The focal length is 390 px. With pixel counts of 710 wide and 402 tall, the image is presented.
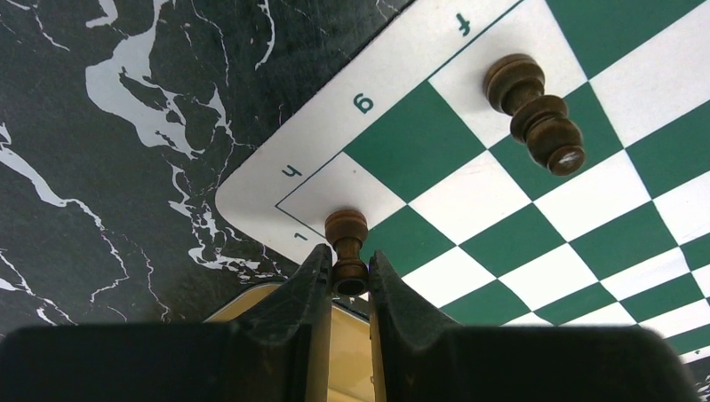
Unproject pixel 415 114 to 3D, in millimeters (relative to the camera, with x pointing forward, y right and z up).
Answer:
(127, 20, 28)

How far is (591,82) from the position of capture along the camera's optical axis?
122mm

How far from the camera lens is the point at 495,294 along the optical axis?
201mm

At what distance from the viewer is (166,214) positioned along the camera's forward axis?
153 mm

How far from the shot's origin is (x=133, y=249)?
0.166 meters

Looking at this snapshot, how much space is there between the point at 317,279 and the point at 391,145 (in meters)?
0.056

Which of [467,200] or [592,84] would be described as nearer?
[592,84]

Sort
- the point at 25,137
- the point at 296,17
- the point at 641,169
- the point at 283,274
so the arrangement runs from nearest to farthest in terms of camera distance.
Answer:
the point at 296,17, the point at 25,137, the point at 641,169, the point at 283,274

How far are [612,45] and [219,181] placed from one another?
0.137 meters

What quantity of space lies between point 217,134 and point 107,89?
34mm

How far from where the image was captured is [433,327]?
0.072 meters

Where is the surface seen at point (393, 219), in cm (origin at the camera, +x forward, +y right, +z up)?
(16.0, 1.6, -0.8)

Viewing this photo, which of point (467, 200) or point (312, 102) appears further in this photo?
point (467, 200)

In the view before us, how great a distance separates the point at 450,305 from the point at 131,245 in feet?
0.520

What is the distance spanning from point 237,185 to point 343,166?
4.0cm

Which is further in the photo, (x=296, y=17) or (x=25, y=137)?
(x=25, y=137)

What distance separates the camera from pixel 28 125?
12.4 cm

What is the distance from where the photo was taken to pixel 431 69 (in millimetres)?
117

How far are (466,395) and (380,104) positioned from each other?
10.5 centimetres

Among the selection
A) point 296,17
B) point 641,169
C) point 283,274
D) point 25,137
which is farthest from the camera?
point 283,274

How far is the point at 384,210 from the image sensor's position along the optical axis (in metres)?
0.156

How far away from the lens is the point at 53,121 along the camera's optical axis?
0.405ft

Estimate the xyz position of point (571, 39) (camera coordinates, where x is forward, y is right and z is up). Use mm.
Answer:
(112, 64, 47)
